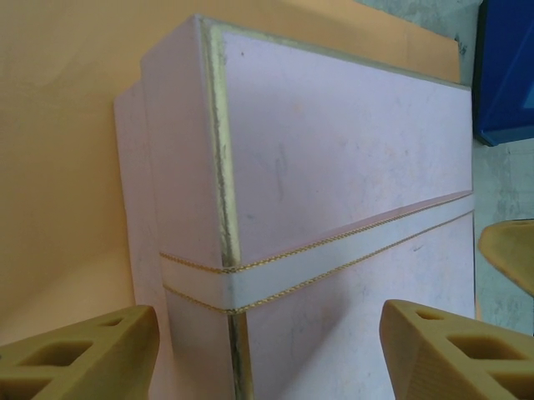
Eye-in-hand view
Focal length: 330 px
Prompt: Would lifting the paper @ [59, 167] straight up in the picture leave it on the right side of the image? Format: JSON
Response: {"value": "no"}

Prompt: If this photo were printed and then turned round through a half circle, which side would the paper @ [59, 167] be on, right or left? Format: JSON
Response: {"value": "right"}

